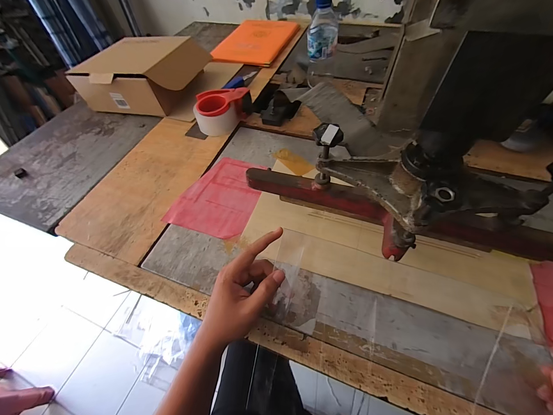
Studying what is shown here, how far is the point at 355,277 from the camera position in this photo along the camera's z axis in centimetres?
36.8

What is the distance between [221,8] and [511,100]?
6.343ft

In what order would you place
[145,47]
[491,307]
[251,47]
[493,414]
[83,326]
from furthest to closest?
[83,326], [251,47], [145,47], [491,307], [493,414]

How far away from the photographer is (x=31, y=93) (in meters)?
1.790

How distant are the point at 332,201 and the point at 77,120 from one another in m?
0.793

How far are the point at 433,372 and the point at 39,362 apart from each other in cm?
179.4

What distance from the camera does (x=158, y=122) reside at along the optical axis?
65.8cm

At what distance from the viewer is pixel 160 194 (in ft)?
1.645

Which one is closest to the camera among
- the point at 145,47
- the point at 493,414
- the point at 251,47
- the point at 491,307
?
the point at 493,414

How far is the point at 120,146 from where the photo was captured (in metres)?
0.604

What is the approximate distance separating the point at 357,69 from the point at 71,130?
0.857 m

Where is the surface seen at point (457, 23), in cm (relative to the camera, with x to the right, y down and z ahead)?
(11.6, -11.8, 15.0)

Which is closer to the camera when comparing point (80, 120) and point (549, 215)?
point (549, 215)

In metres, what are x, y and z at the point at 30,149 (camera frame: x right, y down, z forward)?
(-0.659, -0.156, 0.627)

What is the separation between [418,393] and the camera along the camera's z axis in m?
0.291

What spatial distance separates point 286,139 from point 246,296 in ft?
1.316

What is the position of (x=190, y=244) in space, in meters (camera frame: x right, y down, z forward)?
(-0.155, 0.067, 0.424)

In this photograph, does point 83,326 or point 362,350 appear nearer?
point 362,350

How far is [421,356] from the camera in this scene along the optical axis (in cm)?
30.8

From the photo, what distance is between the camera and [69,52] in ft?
5.099

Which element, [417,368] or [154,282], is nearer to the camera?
[417,368]

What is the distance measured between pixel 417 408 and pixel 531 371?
0.491ft

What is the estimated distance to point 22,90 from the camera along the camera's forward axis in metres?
1.808
